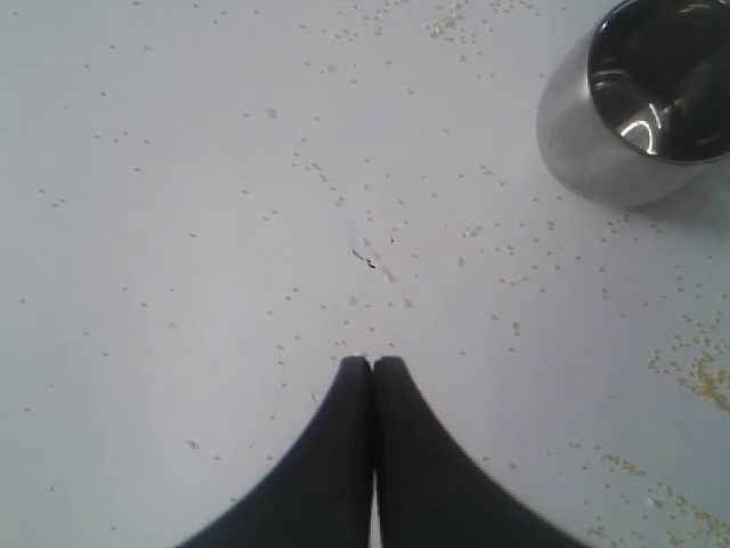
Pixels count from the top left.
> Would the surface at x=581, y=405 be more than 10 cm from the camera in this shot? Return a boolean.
True
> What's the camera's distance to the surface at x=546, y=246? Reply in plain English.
In this image, the depth of the surface at x=546, y=246 is roughly 27.0 cm.
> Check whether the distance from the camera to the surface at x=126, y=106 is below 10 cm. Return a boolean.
False
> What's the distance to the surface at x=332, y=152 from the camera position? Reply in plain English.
The camera is separated from the surface at x=332, y=152 by 28.2 cm.
